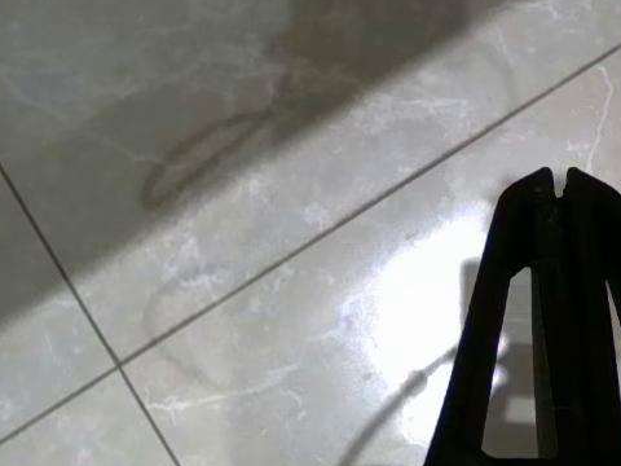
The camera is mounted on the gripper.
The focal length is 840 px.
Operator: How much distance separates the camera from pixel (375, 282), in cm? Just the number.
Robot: 67.9
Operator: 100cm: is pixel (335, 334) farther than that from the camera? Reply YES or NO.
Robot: NO
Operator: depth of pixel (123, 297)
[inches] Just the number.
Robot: 28.4
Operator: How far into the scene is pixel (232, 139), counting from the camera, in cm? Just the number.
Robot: 71.5
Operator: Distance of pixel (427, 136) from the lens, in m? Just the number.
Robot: 0.682
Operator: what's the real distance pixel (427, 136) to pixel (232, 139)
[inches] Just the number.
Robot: 6.3
